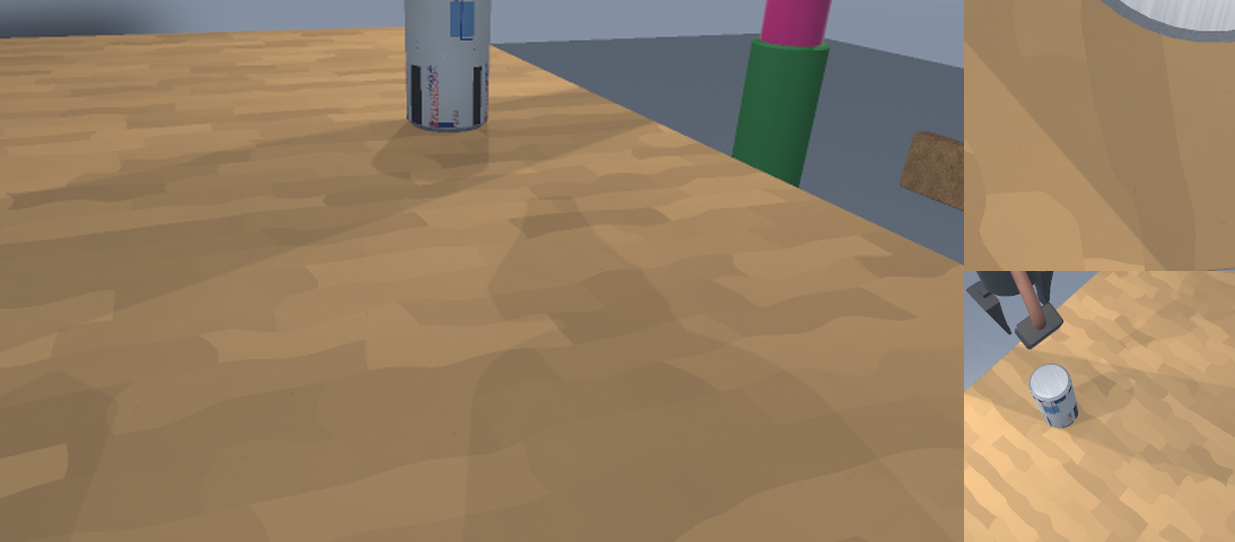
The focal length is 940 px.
### From where this photo was taken, how far away is pixel x=975, y=38?
(A) 15.2 cm (B) 32.9 cm (C) 7.0 cm
(B)

### Find the distance between pixel x=1126, y=197 and the camera.
(A) 55.7 cm (B) 22.0 cm (C) 13.8 cm (D) 35.0 cm
(D)

### Compute the norm of the vector from pixel x=1013, y=131 to pixel x=1086, y=104.
(A) 2.9 cm (B) 1.7 cm
(A)

### Depth of pixel x=1086, y=104 from the viewer?
(A) 33.5 cm (B) 69.5 cm
(A)

### What's the 3D distance pixel x=1032, y=247 to pixel x=975, y=38?
(A) 1.5 cm (B) 2.7 cm (C) 8.6 cm (D) 4.8 cm
(C)

### What's the depth of pixel x=1013, y=131 in this frame?
(A) 34.4 cm (B) 22.4 cm
(A)

